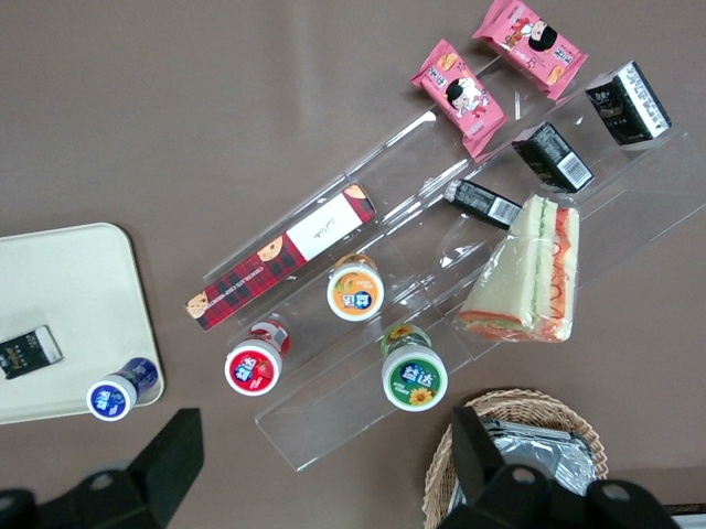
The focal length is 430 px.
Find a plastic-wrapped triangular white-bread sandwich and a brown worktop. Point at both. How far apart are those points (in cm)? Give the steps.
Plastic-wrapped triangular white-bread sandwich: pixel (527, 276), depth ≈ 34.1 cm
Brown worktop: pixel (166, 122), depth ≈ 54.7 cm
Gap in the image plane ≈ 43.1 cm
Depth gap = 54.7 − 34.1 = 20.6 cm
Straight-line distance = √(gap in the image plane² + depth gap²) = √(43.1² + 20.6²) = 47.8 cm
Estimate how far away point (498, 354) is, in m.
0.595
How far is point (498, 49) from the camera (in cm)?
47.7
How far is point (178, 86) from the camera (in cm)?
53.9
